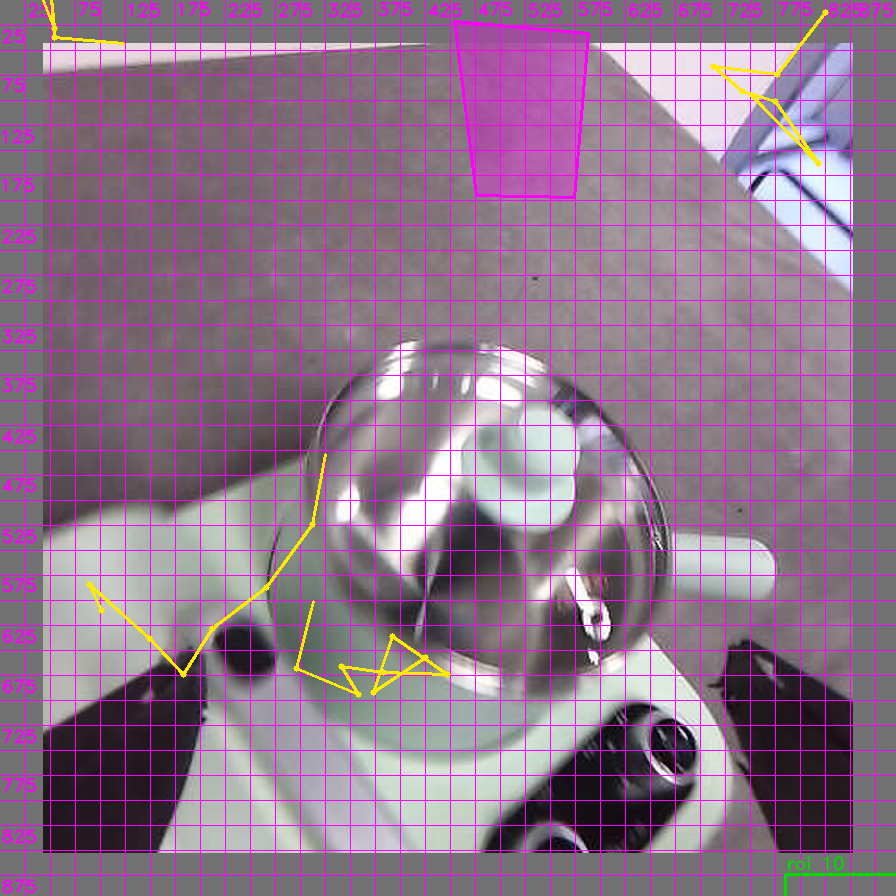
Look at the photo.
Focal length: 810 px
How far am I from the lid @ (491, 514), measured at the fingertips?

18.7 centimetres

